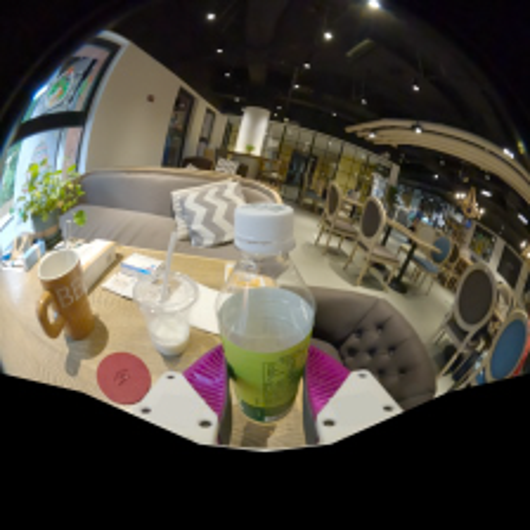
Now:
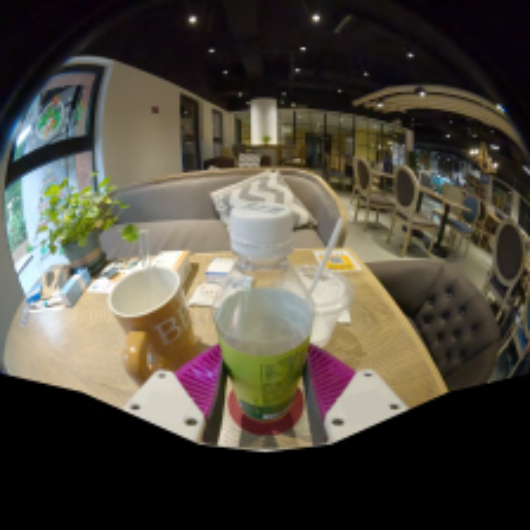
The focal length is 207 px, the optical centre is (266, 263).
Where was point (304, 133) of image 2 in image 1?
[291, 150]
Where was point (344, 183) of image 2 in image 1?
[317, 205]
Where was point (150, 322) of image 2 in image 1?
[54, 287]
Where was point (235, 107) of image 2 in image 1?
[229, 111]
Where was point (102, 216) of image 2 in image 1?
[64, 198]
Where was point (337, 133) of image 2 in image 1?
[323, 156]
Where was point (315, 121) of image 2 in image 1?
[304, 140]
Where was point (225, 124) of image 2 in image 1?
[216, 125]
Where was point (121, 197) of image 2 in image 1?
[95, 179]
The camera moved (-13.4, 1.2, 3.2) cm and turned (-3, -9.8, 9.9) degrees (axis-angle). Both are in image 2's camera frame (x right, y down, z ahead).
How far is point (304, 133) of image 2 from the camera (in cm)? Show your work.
Same point in image 1: (291, 150)
Lens distortion: too large to triangulate
Estimated depth: about 507.6 cm
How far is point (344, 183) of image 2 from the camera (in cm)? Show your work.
Same point in image 1: (317, 205)
Lens distortion: too large to triangulate
Estimated depth: about 516.7 cm
